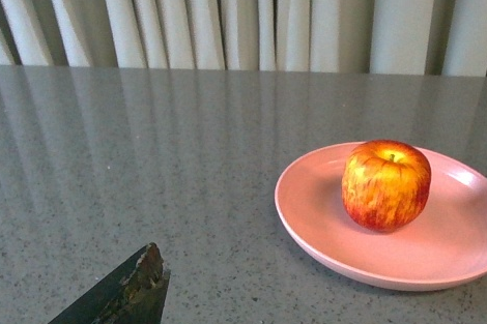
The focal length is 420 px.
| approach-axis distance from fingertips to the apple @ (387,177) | 18.0 centimetres |
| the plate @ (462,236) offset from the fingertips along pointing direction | 18.3 centimetres |
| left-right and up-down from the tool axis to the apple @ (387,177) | right: 6.2 centimetres; down: 9.3 centimetres |
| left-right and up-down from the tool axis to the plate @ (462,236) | right: 13.1 centimetres; down: 15.1 centimetres |
